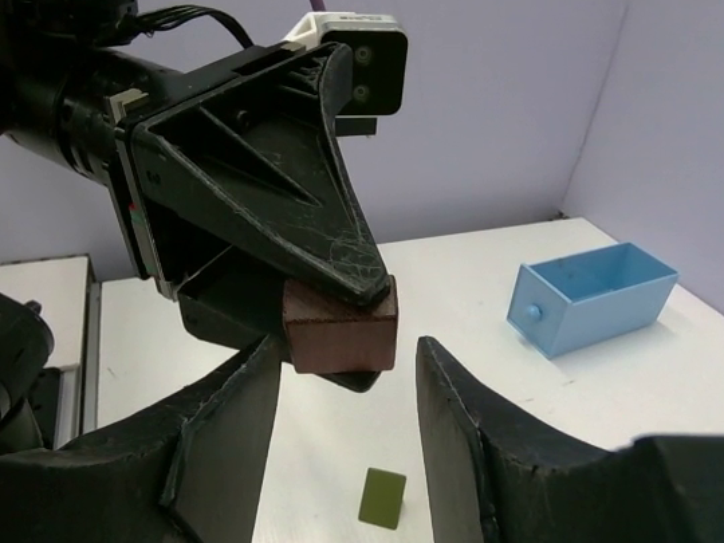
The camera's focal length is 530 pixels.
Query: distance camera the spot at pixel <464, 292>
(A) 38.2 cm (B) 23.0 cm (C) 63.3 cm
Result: C
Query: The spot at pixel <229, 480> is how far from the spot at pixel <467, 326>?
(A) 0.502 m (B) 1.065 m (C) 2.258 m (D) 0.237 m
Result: A
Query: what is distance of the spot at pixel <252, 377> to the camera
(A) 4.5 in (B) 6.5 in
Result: A
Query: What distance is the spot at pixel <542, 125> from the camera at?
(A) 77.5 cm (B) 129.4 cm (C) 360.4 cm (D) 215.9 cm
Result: A
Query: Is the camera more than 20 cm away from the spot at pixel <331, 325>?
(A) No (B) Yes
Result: A
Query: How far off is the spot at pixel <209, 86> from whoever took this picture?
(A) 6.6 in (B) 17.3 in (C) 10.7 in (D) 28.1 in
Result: A
